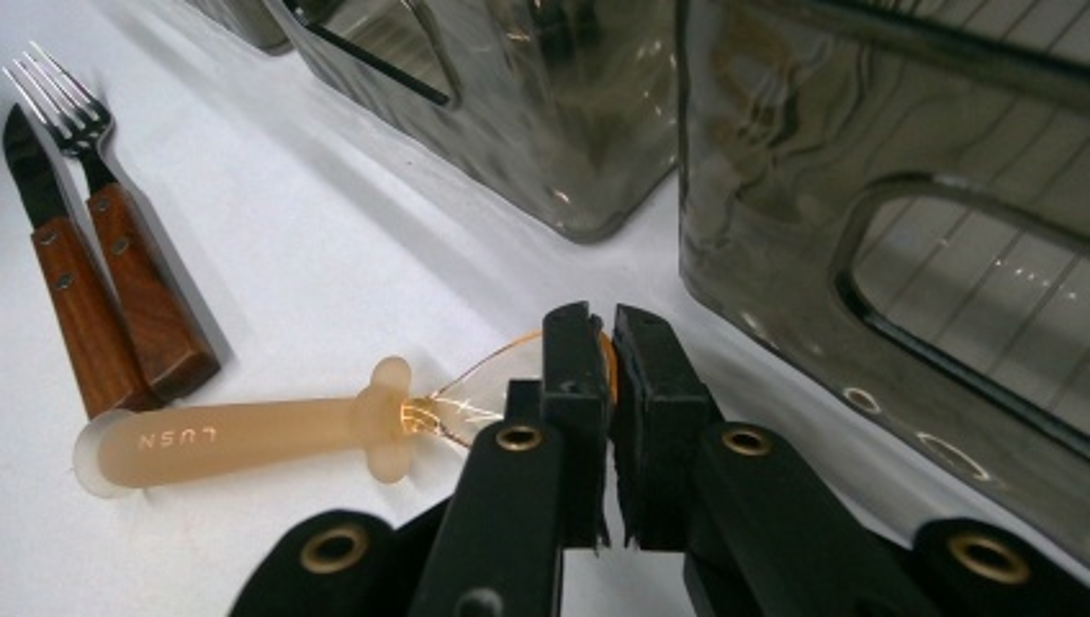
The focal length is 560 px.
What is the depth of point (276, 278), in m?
0.164
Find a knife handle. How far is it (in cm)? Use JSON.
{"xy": [114, 389], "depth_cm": 14.4}
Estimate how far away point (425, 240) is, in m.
0.157
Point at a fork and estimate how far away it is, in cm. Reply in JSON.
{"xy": [176, 356], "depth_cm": 14.5}
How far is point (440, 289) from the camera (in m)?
0.148
